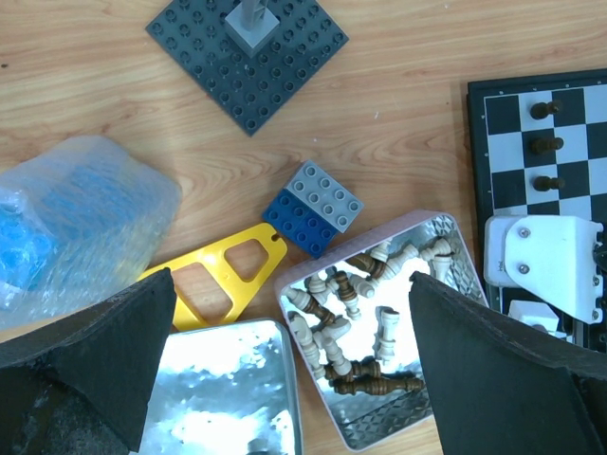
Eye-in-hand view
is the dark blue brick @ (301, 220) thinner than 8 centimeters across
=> yes
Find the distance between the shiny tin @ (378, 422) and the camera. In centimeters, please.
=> Roughly 39.7 centimeters.
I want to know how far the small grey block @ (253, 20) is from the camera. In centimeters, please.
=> 32.4 centimeters or so.
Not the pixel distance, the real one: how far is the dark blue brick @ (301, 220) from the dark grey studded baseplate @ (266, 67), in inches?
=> Best guess: 5.5 inches.
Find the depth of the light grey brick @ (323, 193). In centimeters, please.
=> The depth is 35.2 centimeters.
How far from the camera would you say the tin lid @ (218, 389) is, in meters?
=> 0.382 meters from the camera.
